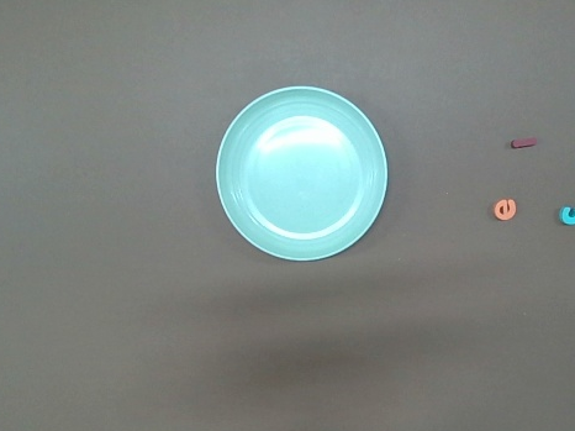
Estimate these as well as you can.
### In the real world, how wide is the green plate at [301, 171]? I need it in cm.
I'd put it at 19.7 centimeters.

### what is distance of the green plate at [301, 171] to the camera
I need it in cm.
Approximately 57.0 centimeters.

